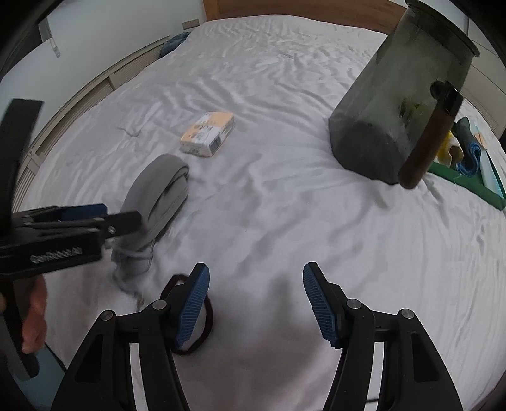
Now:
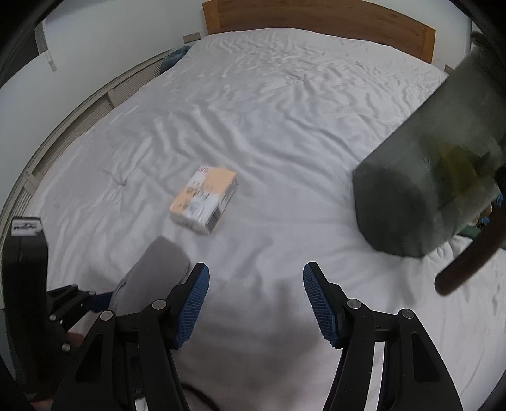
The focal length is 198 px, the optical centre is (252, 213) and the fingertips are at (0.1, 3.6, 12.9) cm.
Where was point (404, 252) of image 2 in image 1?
[376, 175]
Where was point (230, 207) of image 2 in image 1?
[228, 139]
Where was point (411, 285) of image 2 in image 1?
[384, 197]
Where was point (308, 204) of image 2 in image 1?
[290, 134]
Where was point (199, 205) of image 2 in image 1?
[204, 134]
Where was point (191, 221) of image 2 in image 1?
[198, 146]
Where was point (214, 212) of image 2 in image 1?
[216, 138]
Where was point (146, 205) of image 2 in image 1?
[158, 144]
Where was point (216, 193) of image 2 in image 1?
[218, 126]
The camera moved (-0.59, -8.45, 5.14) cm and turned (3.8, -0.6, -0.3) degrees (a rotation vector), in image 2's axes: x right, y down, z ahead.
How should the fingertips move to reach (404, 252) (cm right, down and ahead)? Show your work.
Same point in image 1: (376, 175)
Lens distortion: too large to triangulate
Depth by eye ≈ 16.6 cm
Right of the camera ≈ 16.6 cm
Down from the camera ≈ 4.2 cm
Offset = (right, down, depth) - fingertips = (16.6, 4.2, 16.6) - (0.1, 3.6, 12.9) = (16.5, 0.6, 3.7) cm
Between the fingers? no
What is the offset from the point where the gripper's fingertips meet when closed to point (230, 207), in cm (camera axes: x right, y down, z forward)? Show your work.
Same point in image 1: (228, 139)
Lens distortion: too large to triangulate
Depth by eye ≈ 22.9 cm
Right of the camera = (x - centre x) · depth / focal length = (230 - 252) · 22.9 / 198 = -2.5 cm
Down from the camera = (y - centre y) · depth / focal length = (207 - 213) · 22.9 / 198 = -0.7 cm
Offset = (right, down, depth) - fingertips = (-2.5, -0.7, 22.9) - (0.1, 3.6, 12.9) = (-2.6, -4.3, 10.0) cm
Between the fingers? no
